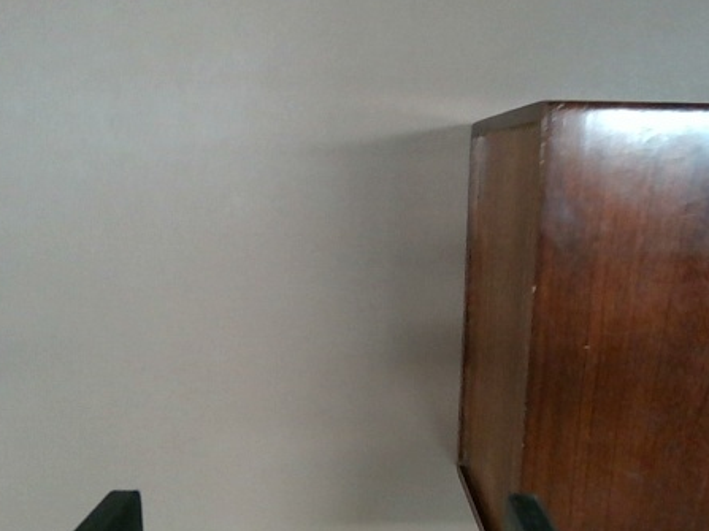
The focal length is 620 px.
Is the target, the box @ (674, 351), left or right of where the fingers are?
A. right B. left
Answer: A
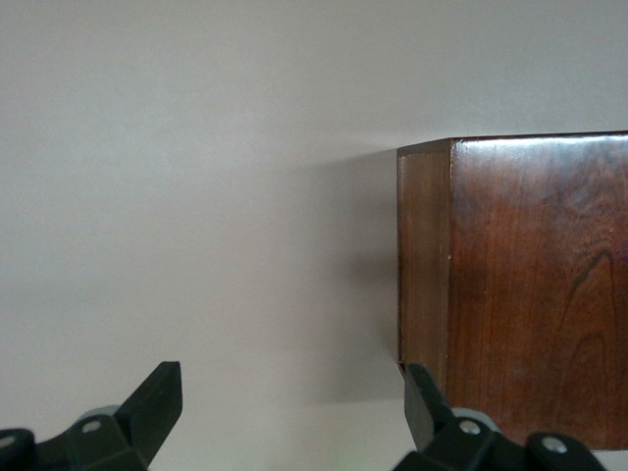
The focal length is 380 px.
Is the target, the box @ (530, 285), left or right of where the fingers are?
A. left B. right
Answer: B
